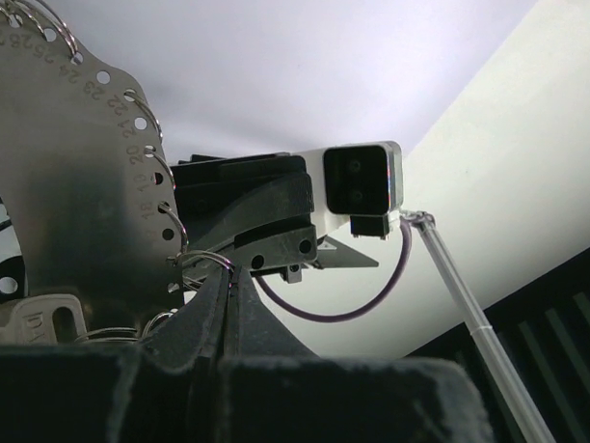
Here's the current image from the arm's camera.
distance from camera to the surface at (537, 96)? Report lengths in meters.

1.044m

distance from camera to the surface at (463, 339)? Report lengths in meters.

2.456m

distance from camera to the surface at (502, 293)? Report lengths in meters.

2.055m

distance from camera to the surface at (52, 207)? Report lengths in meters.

0.145m

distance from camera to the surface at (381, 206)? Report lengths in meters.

0.251m

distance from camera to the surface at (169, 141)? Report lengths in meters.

0.791m

